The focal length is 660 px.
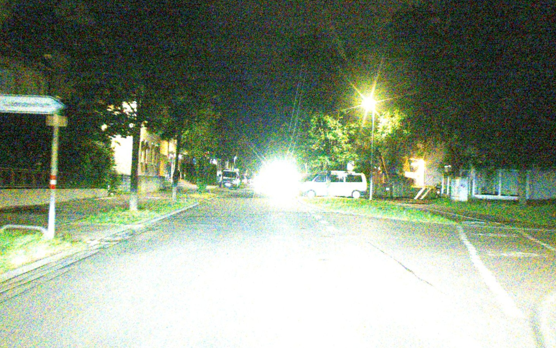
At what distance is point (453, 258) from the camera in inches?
500

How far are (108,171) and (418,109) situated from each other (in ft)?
64.4

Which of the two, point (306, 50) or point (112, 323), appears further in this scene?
point (306, 50)

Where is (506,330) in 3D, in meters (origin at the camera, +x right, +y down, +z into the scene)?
(2.36, 1.53, 6.80)

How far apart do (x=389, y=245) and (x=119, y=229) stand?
24.0ft

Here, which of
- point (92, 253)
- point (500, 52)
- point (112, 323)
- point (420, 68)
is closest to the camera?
point (112, 323)

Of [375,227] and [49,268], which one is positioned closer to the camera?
[49,268]

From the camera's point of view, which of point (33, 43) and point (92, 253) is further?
point (33, 43)

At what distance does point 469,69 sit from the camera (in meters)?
31.2

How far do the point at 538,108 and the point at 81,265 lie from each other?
20598mm

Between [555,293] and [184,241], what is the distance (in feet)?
29.4

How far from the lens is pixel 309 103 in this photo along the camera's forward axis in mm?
49901

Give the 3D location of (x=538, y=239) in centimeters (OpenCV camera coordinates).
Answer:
(674, 162, 1703)

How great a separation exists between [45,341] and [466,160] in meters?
39.4

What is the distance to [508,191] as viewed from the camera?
4824 centimetres

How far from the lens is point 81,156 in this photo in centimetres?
2860

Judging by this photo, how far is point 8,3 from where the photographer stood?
32.6 ft

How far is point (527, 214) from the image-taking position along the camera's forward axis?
26.8 metres

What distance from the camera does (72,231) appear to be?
16.6 meters

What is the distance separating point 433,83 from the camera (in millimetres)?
36984

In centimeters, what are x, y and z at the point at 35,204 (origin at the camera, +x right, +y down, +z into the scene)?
(-900, 109, 2481)

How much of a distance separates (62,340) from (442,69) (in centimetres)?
3383

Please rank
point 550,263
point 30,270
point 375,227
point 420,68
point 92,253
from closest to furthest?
1. point 30,270
2. point 550,263
3. point 92,253
4. point 375,227
5. point 420,68
